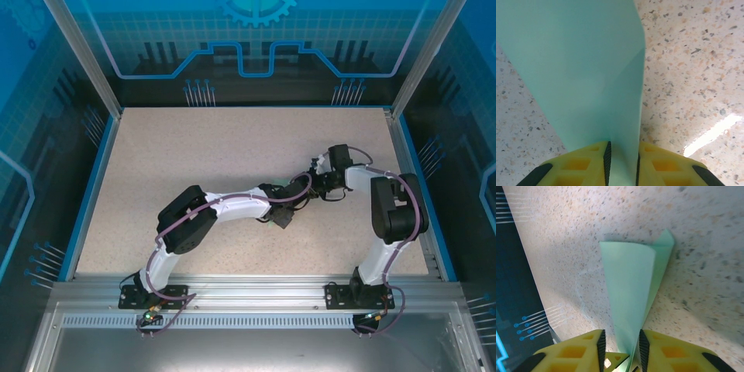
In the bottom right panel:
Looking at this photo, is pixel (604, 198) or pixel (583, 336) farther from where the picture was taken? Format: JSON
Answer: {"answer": "pixel (604, 198)"}
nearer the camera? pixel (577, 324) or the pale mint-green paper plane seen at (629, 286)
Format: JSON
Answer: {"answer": "pale mint-green paper plane seen at (629, 286)"}
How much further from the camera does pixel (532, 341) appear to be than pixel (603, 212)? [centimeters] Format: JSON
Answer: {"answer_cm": 61.0}
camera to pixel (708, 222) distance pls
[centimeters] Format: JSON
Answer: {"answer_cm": 7.6}
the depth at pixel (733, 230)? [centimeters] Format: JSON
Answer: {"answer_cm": 6.9}
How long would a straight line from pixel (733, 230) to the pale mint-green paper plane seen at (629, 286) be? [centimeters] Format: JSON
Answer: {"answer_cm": 8.5}
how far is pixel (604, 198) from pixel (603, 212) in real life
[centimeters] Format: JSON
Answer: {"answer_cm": 1.2}
